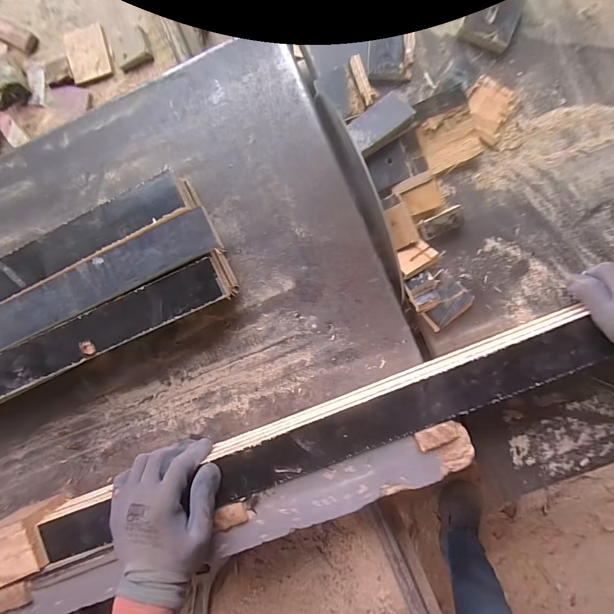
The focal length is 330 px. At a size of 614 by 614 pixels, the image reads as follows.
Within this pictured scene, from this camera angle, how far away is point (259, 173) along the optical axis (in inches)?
16.39

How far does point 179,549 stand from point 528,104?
621 millimetres

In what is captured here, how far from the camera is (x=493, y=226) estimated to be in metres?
0.40

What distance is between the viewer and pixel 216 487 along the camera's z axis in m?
0.36

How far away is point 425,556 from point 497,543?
24.7 centimetres

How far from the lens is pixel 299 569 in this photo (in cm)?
51.2

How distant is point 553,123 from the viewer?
0.39 m

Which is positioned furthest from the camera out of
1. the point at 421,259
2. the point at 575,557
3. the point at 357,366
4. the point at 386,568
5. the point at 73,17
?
the point at 575,557

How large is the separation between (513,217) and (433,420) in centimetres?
25.7

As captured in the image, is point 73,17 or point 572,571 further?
point 572,571

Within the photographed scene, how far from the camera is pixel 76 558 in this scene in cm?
39.5

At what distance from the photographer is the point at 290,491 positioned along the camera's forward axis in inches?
14.39

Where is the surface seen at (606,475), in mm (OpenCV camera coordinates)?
(1003, 564, 1115)

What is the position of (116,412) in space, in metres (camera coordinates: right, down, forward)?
(-0.257, 0.143, 0.450)

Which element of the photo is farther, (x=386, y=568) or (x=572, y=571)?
(x=572, y=571)

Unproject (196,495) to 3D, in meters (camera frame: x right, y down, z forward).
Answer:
(-0.116, 0.199, 0.352)

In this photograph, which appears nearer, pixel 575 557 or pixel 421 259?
pixel 421 259

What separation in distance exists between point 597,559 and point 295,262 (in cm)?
151.8

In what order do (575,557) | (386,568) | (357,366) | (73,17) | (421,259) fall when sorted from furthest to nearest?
(575,557) → (73,17) → (386,568) → (357,366) → (421,259)

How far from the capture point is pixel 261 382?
1.395 ft

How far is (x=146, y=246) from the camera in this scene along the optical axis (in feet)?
1.23

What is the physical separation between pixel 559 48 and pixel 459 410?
1.425ft

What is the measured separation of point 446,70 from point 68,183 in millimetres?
498
